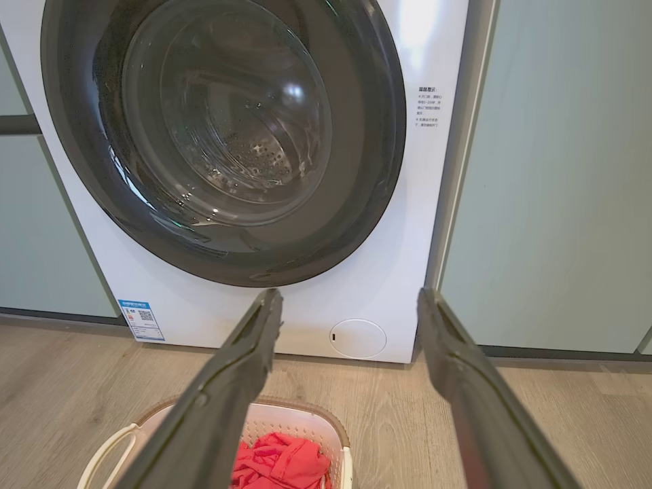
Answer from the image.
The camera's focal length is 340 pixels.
Distance from camera to the surface at (111, 267) minus distance to the surface at (229, 60): what is it?
A: 13.8 cm B: 9.2 cm C: 20.8 cm
C: 20.8 cm
Distance from camera to the surface at (51, 398) minus distance to the surface at (82, 161): what is it?
A: 17.7 cm B: 4.5 cm C: 8.9 cm
A: 17.7 cm
Distance from camera to the surface at (109, 187) minus distance to the surface at (335, 439): what is it?
A: 15.2 cm B: 7.9 cm C: 4.1 cm D: 29.1 cm
B: 7.9 cm
how far between the surface at (229, 60) and the surface at (335, 439)
A: 52.1 cm B: 78.4 cm
A: 52.1 cm
20 cm — is the surface at (117, 125) closer than that to the camera?
A: No B: Yes
A: No
Please give distance of the surface at (117, 125) from the surface at (82, 161).
A: 7.4 cm B: 14.9 cm
A: 7.4 cm
